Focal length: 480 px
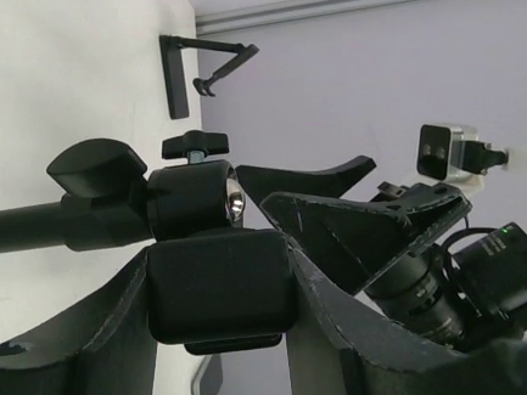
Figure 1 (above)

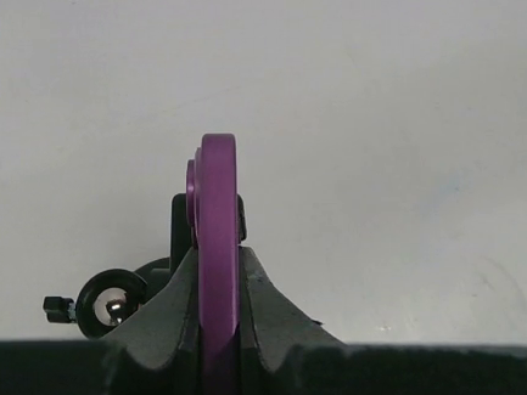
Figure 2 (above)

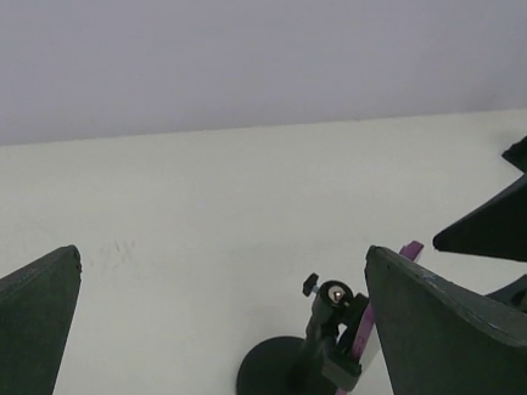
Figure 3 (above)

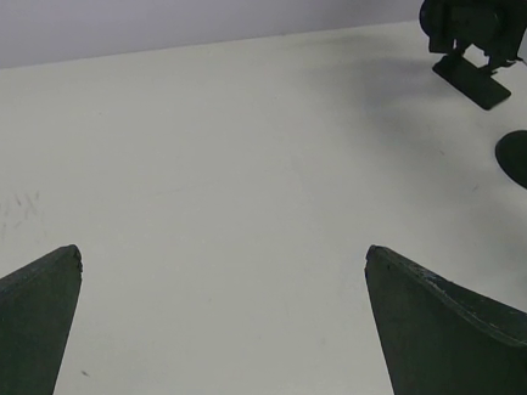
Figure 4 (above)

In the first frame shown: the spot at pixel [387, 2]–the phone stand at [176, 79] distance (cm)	40.1
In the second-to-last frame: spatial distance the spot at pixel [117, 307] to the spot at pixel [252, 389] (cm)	17.6
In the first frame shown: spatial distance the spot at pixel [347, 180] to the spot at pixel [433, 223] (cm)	10.6
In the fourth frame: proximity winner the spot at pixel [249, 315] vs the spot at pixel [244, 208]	spot at pixel [249, 315]
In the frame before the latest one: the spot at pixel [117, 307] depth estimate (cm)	52.5
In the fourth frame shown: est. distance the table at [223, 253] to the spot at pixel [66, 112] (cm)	27.6
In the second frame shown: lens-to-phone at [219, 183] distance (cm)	10.0
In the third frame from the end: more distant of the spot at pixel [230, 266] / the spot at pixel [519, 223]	spot at pixel [519, 223]
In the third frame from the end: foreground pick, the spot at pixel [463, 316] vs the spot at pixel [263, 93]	spot at pixel [463, 316]
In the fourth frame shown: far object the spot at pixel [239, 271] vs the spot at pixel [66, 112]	spot at pixel [66, 112]
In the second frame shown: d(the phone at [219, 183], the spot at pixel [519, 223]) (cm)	32.2
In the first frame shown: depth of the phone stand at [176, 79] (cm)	65.5
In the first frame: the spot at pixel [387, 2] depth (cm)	81.7
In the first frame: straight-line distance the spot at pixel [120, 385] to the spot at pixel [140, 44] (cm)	53.4
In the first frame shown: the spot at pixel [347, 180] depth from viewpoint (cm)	40.5
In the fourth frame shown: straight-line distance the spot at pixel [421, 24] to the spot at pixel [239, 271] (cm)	35.6
